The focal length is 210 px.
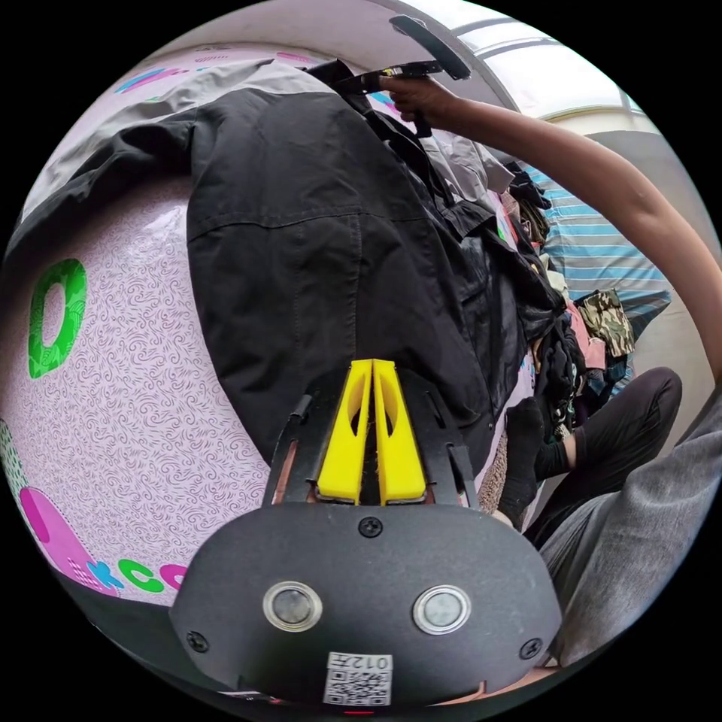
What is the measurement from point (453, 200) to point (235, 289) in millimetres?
477

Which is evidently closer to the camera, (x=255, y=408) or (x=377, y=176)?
(x=255, y=408)

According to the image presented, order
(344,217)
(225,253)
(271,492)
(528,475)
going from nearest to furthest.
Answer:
(271,492)
(225,253)
(344,217)
(528,475)

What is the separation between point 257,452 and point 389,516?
135 mm

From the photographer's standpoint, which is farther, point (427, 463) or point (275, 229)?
point (275, 229)

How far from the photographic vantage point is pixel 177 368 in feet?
0.38

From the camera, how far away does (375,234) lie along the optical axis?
0.642 feet

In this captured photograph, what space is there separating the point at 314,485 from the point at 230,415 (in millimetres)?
110

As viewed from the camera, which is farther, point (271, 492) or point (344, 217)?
point (344, 217)

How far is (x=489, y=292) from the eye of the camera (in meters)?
0.42

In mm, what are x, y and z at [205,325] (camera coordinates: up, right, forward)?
(26, -101, 111)

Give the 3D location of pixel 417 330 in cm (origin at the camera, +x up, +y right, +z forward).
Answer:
(4.0, 6.0, 22.8)

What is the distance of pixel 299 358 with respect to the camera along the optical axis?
15.3cm

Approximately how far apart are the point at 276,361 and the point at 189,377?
6.8 centimetres

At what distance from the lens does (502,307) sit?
1.538ft

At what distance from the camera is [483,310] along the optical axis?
13.84 inches

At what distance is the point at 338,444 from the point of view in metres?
0.08

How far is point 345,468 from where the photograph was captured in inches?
2.66

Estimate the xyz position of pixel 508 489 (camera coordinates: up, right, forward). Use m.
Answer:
(-0.250, 0.295, 0.328)

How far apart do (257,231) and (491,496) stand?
50.3 centimetres

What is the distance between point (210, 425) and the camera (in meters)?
0.13

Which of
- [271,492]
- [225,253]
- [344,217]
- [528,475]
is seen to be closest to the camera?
[271,492]

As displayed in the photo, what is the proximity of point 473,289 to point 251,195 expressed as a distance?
0.35 metres
